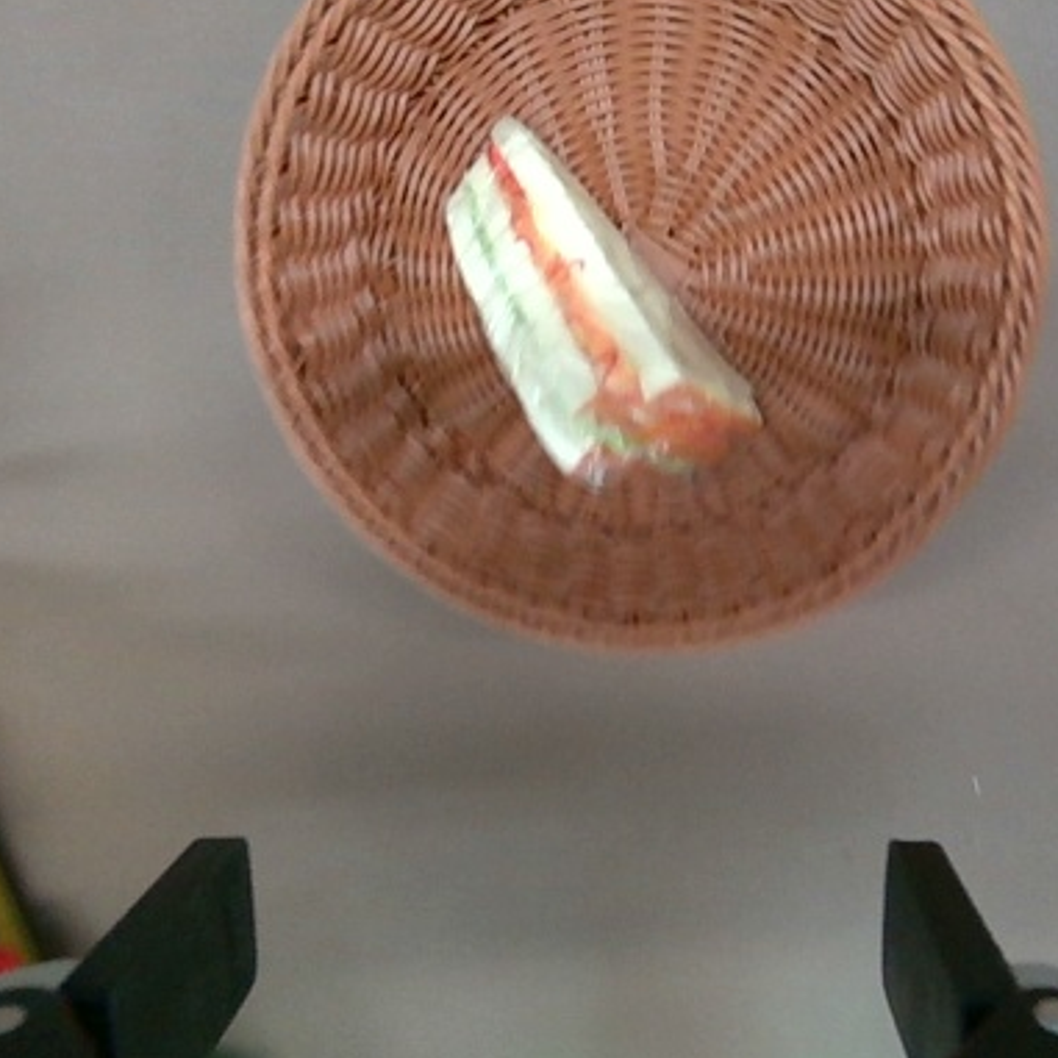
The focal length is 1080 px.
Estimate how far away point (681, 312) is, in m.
0.401
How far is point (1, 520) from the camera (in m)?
0.491
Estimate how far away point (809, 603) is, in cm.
42.7
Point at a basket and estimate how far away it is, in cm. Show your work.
Position in the image: (356, 84)
Edge pixels: (237, 238), (1045, 238)
Span in pixels = 1045 - 237 = 808 px
Physical span ≈ 28.8 cm
Depth = focal length * physical span / span in pixels = 1080 * 28.8 / 808 = 38.5 cm
